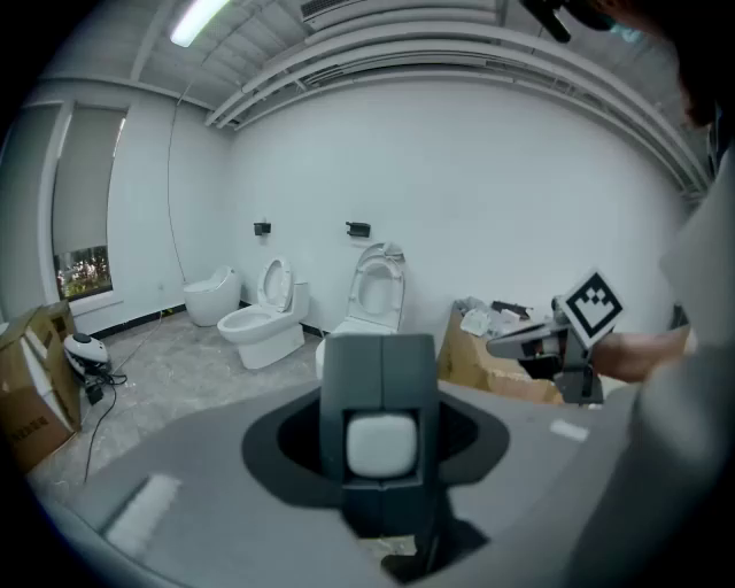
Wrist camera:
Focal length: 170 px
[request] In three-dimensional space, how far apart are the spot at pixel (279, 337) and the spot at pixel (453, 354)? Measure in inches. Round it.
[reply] About 49 in.
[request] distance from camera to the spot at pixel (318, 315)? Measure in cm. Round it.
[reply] About 165 cm.
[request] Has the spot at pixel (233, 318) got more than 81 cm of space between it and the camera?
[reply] Yes.
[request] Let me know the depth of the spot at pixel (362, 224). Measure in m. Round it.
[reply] About 1.24 m.
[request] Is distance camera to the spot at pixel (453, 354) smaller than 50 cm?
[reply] No.
